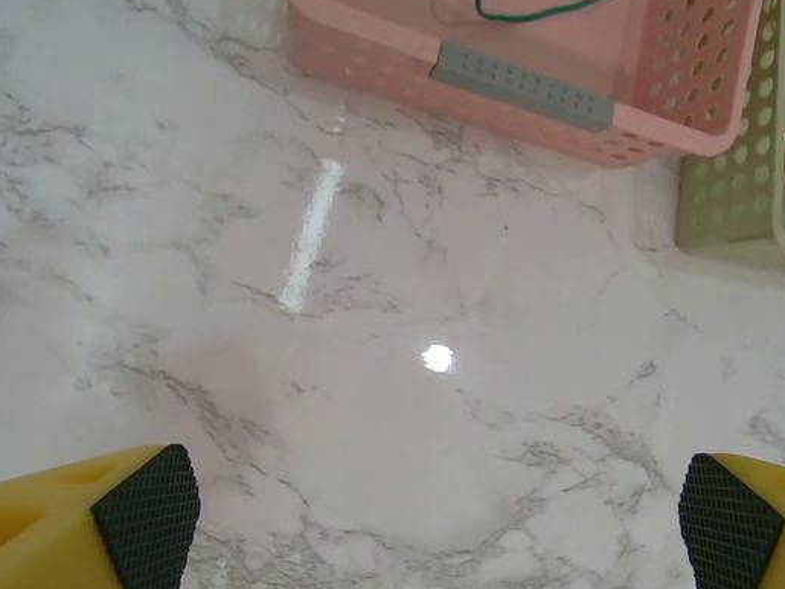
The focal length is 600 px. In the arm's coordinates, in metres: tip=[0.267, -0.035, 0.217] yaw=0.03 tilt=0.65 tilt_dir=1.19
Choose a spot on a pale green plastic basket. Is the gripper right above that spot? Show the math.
Pale green plastic basket: at (735, 215)
Going straight down, the gripper lands at: (318, 390)
Error right in the image ~ 0.202 m
Error up in the image ~ 0.091 m
Image right, in the arm's axes = (cos(yaw), sin(yaw)) = (cos(0.03), sin(0.03)) = (1.000, 0.030)
Image up, in the arm's axes = (-sin(yaw), cos(yaw)) = (-0.030, 1.000)
Move = error right * image right + error up * image up = 0.202 * (1.000, 0.030) + 0.091 * (-0.030, 1.000) = (0.199, 0.097) m
Goal = tip + move = (0.267, -0.035) + (0.199, 0.097) = (0.466, 0.062) m
Distance to move = sqrt(0.199**2 + 0.097**2) = 0.221 m
Lined up (within 0.02 m)? 0.221 >= 0.02, so no
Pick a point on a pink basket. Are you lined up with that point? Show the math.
Pink basket: at (634, 78)
Going straight down, the gripper lands at: (318, 390)
Error right in the image ~ 0.178 m
Error up in the image ~ 0.181 m
Image right, in the arm's axes = (cos(yaw), sin(yaw)) = (cos(0.03), sin(0.03)) = (1.000, 0.030)
Image up, in the arm's axes = (-sin(yaw), cos(yaw)) = (-0.030, 1.000)
Move = error right * image right + error up * image up = 0.178 * (1.000, 0.030) + 0.181 * (-0.030, 1.000) = (0.173, 0.186) m
Goal = tip + move = (0.267, -0.035) + (0.173, 0.186) = (0.440, 0.151) m
Distance to move = sqrt(0.173**2 + 0.186**2) = 0.254 m
Lined up (within 0.02 m)? 0.254 >= 0.02, so no
